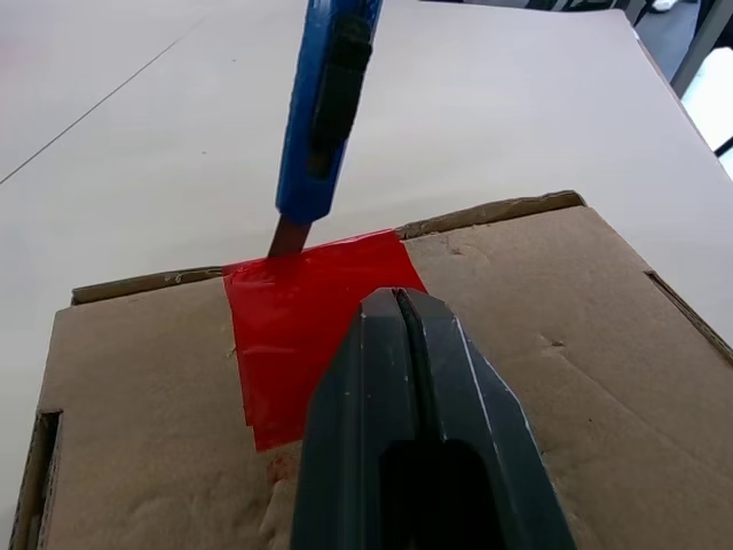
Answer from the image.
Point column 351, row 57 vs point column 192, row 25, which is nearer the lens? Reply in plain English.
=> In the comparison between point column 351, row 57 and point column 192, row 25, the closer to the camera is point column 351, row 57.
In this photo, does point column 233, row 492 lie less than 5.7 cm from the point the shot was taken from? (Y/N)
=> N
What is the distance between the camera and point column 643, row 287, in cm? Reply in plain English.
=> The camera sees point column 643, row 287 at a depth of 11.1 cm.
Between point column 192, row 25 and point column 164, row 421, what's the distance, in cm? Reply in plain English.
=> In the real scene, point column 192, row 25 and point column 164, row 421 are separated by 44.7 cm, point to point.
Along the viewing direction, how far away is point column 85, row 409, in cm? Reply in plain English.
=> The distance between the lens and point column 85, row 409 is 9.0 cm.
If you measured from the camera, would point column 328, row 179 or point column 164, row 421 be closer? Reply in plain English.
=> When point column 328, row 179 and point column 164, row 421 are compared by distance to the camera, the closer is point column 164, row 421.
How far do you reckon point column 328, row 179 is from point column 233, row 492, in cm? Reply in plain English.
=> Measured in 3D, the distance from point column 328, row 179 to point column 233, row 492 is 7.0 cm.
